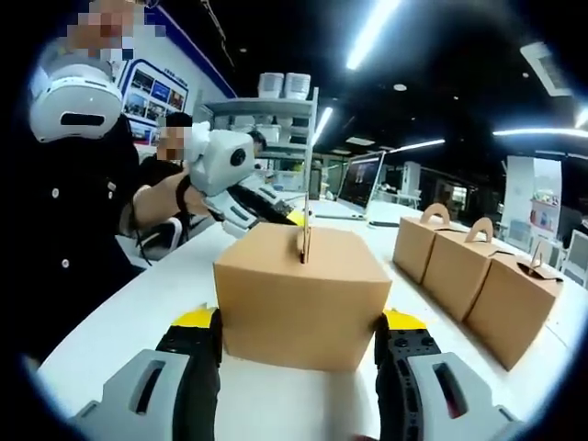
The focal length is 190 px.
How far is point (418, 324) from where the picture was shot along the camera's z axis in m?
0.077

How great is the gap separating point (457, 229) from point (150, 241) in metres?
1.137

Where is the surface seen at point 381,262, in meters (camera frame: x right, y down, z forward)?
(0.146, 0.071, 0.312)

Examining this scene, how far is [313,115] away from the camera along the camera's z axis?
6.787ft

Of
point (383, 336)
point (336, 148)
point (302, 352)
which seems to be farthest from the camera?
point (336, 148)

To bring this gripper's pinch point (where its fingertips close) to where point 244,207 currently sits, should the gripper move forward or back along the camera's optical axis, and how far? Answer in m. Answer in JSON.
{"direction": "forward", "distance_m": 0.116}

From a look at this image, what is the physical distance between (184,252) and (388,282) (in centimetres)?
30.4

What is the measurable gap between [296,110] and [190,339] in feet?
8.801

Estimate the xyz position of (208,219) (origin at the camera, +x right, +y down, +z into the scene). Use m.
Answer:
(-0.448, -0.013, 0.896)

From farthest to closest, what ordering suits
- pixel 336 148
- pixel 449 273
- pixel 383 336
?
1. pixel 336 148
2. pixel 449 273
3. pixel 383 336

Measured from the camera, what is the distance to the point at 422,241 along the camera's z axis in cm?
23.6

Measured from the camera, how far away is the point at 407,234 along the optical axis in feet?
0.903

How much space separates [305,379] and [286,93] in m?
2.626

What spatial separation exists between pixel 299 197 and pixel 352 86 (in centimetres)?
287.5

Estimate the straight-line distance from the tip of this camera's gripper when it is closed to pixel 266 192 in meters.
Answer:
0.165

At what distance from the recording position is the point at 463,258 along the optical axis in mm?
154

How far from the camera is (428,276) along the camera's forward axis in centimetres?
21.3

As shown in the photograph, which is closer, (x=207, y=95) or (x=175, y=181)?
(x=175, y=181)

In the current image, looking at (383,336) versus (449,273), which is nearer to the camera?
(383,336)

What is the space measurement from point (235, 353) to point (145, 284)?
0.513 feet

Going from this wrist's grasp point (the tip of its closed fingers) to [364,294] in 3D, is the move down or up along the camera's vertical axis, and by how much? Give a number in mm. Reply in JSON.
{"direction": "up", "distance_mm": 20}

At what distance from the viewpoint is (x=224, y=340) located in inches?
4.07

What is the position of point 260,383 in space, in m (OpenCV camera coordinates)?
(-0.025, 0.108, 0.094)

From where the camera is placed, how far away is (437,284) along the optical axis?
19.1 cm

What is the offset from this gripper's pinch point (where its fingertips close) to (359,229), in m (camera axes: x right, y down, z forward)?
(0.165, -0.034, 0.407)

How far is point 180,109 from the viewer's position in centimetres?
159.4

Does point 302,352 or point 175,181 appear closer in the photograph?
point 302,352
